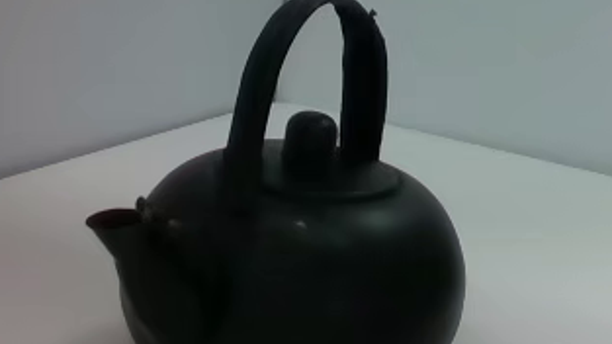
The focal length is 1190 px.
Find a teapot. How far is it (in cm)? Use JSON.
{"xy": [292, 298], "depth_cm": 41.2}
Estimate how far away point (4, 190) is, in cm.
66.7
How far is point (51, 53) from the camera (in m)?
0.71
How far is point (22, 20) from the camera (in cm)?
67.6
